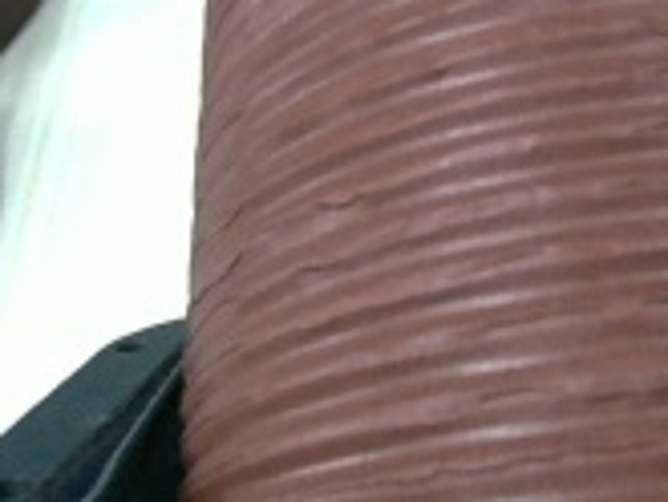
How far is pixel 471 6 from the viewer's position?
63 mm

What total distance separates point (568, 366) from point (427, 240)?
0.042 feet

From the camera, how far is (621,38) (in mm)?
59

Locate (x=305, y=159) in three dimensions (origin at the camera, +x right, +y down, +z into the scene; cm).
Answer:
(-0.2, -0.7, 6.7)

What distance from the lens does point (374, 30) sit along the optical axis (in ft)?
0.218

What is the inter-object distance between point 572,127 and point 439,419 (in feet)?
0.069

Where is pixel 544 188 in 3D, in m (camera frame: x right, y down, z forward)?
(0.014, -0.004, 0.056)

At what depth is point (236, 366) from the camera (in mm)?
68

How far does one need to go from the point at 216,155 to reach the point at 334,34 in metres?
0.016

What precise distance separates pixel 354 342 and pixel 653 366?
0.77 inches

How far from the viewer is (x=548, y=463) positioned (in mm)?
49

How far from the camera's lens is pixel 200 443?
0.072m

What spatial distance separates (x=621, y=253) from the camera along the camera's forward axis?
5.3 cm

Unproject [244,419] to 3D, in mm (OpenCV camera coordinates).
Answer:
(-6, 12, 66)

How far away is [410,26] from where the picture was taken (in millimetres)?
64

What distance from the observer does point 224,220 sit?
0.245ft
